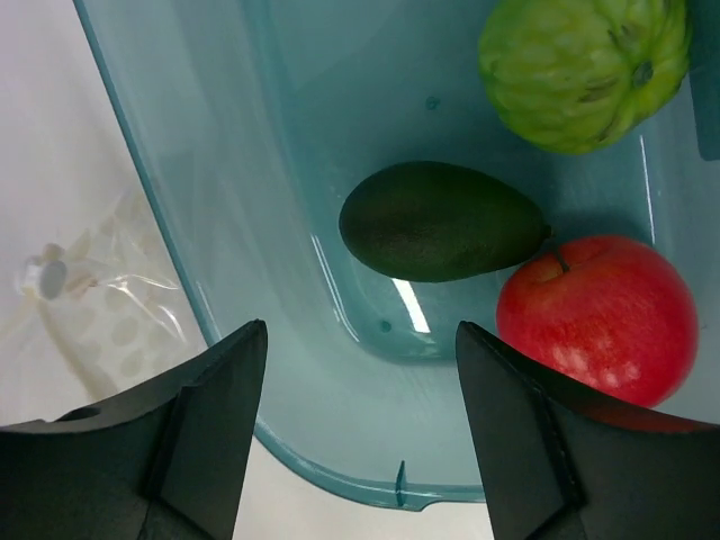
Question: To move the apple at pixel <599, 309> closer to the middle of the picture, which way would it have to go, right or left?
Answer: left

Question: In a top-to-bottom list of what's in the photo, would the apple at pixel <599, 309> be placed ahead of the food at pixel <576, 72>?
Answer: no

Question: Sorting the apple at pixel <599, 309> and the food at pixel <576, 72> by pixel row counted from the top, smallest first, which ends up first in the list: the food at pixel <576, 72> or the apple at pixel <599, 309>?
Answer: the food

